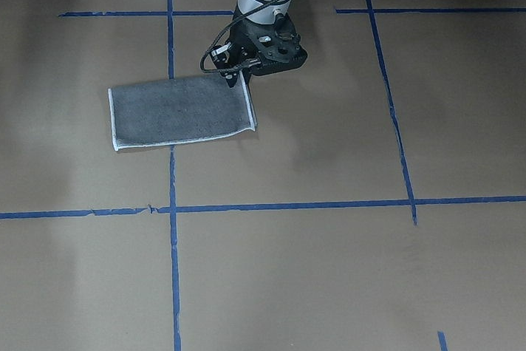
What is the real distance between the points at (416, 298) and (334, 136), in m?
0.294
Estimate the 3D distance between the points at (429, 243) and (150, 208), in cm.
45.8
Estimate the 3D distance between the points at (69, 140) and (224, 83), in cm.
29.3
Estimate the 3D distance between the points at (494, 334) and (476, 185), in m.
0.242
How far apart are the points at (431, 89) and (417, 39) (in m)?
0.112
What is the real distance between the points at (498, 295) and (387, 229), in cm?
19.2
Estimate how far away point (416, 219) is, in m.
0.846
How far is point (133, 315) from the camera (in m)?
0.763
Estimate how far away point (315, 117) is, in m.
0.917
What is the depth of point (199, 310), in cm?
77.1
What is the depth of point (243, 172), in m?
0.864
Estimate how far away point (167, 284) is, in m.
0.785
